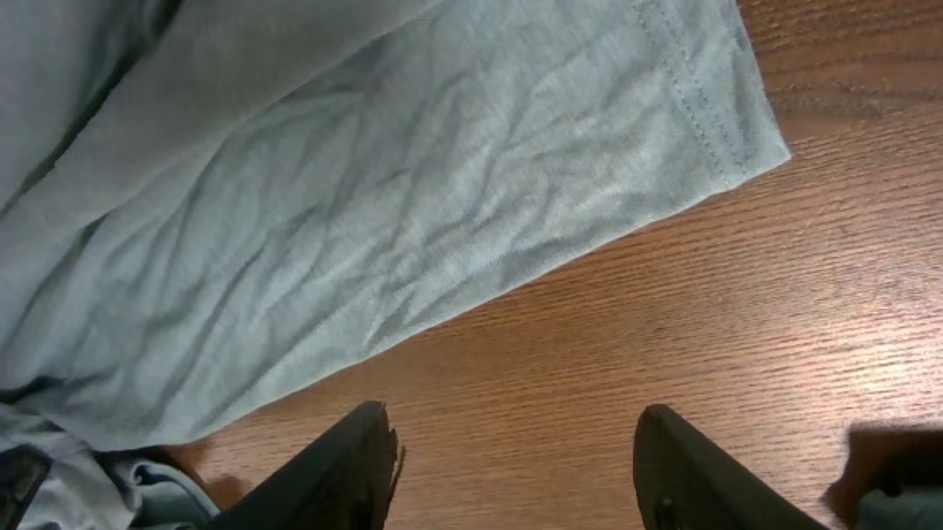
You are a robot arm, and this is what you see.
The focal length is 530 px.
### How far do the arm's fingertips sit from the grey garment at 399,118? Answer in a sentence.
Measured from the fingertips, the grey garment at 399,118 is 0.116 m away.

